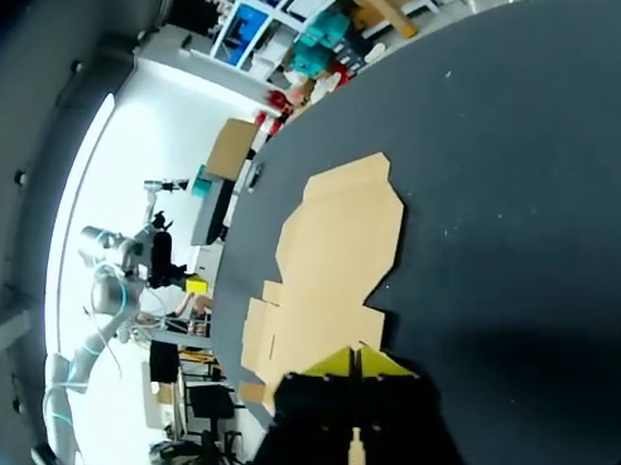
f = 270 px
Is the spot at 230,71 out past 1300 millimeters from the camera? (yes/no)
yes
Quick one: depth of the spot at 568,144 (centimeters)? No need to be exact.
12 centimeters
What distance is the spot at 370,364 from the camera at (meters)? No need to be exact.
0.08 meters
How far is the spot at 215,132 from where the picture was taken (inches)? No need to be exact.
127 inches
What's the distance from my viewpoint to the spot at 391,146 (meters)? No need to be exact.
0.30 meters
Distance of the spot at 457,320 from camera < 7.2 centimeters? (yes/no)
no
